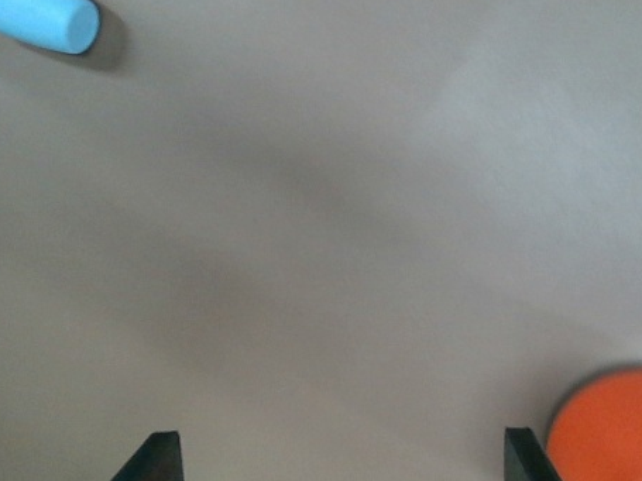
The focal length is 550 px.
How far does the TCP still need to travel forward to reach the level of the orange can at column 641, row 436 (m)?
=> Around 0.253 m to go.
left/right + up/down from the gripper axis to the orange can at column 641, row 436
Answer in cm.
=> Go 22.1 cm right and 12.9 cm down.
